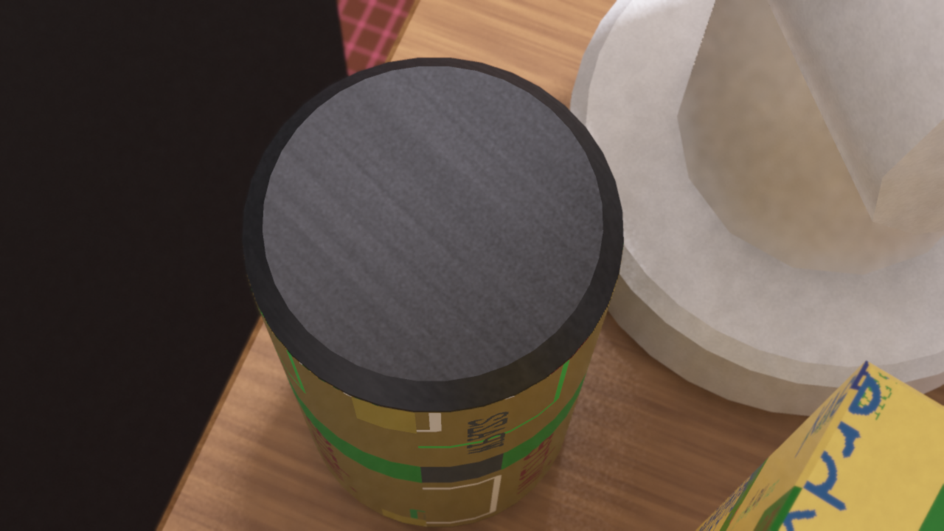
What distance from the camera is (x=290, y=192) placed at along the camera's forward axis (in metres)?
0.234

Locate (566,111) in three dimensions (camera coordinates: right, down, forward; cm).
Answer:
(1.7, -2.7, 24.3)

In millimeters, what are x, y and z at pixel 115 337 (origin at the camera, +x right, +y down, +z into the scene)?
(-225, 45, 862)

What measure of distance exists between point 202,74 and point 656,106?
548 mm

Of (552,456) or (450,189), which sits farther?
(552,456)

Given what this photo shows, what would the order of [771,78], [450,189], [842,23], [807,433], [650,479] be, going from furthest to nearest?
[650,479], [771,78], [450,189], [842,23], [807,433]

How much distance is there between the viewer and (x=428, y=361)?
0.223 metres

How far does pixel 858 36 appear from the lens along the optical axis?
0.651ft

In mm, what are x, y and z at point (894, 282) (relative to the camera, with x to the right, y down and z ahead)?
(100, 4, 322)

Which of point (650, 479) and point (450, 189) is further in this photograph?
point (650, 479)

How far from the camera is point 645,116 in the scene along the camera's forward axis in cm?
33.6

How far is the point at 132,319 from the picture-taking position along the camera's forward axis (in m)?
0.879

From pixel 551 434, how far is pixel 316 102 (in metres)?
0.088

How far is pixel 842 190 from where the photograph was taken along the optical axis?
0.281 m

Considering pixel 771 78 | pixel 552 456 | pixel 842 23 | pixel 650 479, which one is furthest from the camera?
pixel 650 479

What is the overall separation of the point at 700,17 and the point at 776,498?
0.208 meters

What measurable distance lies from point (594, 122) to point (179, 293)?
2.164ft

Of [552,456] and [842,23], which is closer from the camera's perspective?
[842,23]

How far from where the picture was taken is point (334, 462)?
0.998ft

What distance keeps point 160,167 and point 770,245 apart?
57.2cm

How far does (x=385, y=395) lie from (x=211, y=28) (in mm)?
637

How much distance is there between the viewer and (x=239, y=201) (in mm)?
1003

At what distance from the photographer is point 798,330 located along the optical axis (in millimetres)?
318
